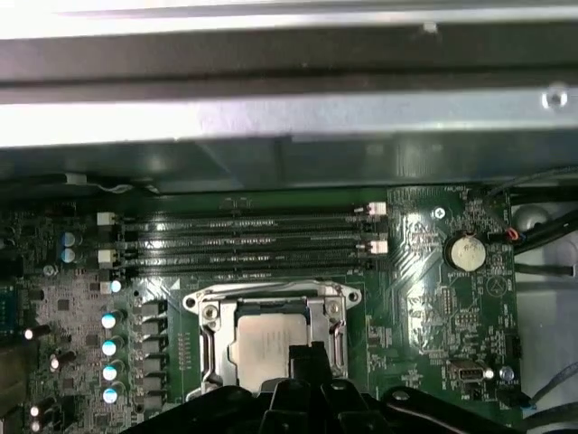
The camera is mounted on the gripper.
Question: Compare the depth of the point at (164,418) and the shiny silver cpu cover near (272,308). Which is farther? Reply in plain English.
Answer: The shiny silver cpu cover near (272,308) sits farther back.

Question: What's the depth of the motherboard near (433,272) in this frame? Reply in plain English.
Answer: Roughly 20.8 cm from the viewpoint.

Question: Say the depth of the point at (535,268). Reply in plain English.
Answer: Approximately 22.2 cm.

Question: please estimate depth for the point at (484,306)
Reply in plain English.
Answer: Approximately 20.8 cm.

Question: Work out how much farther the point at (118,387) lies from the camera than the point at (356,57) does. Reply in plain English.
Answer: By about 14.2 cm.

Question: how far is it the point at (535,268) to the motherboard near (433,272)
Reply in plain English.
Answer: 7.1 cm or so.

